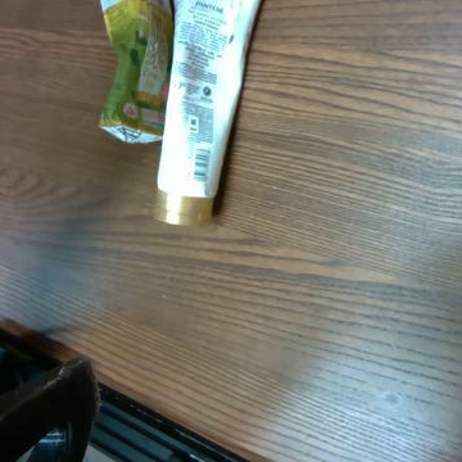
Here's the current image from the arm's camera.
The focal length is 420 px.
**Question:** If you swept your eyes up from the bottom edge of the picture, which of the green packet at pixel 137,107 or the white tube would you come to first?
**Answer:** The green packet

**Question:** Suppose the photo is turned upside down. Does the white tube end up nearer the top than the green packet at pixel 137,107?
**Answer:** No

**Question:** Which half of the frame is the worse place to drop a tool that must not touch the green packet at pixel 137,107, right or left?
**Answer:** Left

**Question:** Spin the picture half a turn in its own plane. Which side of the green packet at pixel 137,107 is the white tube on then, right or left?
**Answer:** Left

